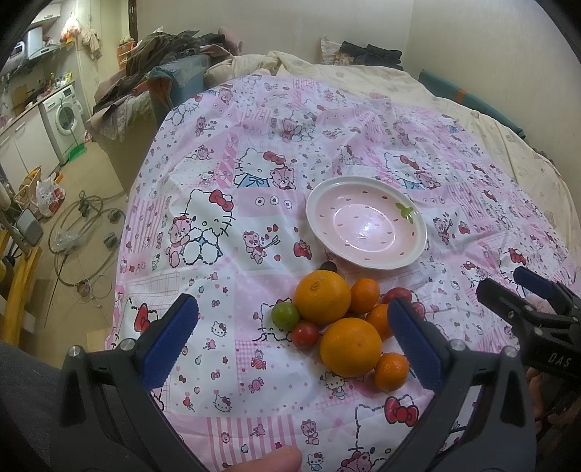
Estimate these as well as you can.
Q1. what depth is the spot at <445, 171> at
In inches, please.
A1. 16.7

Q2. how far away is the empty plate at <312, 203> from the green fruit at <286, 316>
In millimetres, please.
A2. 186

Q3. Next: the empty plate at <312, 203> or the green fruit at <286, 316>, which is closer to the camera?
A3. green fruit

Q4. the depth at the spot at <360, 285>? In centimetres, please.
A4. 24.6

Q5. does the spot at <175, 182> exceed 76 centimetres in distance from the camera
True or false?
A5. False

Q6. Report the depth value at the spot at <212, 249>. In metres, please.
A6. 0.274

